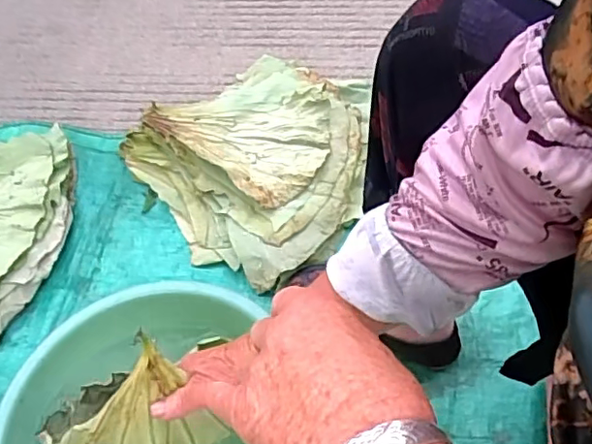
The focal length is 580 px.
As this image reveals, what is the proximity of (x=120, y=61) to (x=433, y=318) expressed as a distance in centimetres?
92.7

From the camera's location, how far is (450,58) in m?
0.392

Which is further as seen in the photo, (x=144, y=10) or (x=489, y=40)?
(x=144, y=10)

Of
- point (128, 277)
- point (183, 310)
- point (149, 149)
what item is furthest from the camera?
point (149, 149)

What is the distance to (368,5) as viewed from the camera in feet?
3.924

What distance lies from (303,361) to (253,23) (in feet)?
3.480

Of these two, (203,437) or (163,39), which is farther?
(163,39)

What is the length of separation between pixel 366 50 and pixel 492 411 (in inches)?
27.56

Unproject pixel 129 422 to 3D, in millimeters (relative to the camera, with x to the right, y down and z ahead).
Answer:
(-154, 185, 531)

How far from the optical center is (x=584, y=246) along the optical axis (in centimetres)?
27.3

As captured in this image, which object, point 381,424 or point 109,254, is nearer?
point 381,424

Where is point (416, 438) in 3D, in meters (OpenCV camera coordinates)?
(0.043, 0.077, 0.206)

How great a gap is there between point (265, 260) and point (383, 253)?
0.401 metres

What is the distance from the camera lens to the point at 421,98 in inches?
16.25

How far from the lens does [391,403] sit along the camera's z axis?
0.217 m

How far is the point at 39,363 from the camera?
25.84 inches

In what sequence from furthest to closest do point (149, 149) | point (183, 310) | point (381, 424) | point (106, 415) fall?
point (149, 149) > point (183, 310) > point (106, 415) > point (381, 424)

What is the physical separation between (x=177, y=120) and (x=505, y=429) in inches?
24.37

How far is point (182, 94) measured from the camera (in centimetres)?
108.3

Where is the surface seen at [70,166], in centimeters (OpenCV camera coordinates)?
(-35.8, -8.8, 91.0)

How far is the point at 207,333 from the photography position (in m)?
0.714

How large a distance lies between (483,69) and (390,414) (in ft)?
0.845

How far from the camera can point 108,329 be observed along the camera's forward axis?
0.700 metres
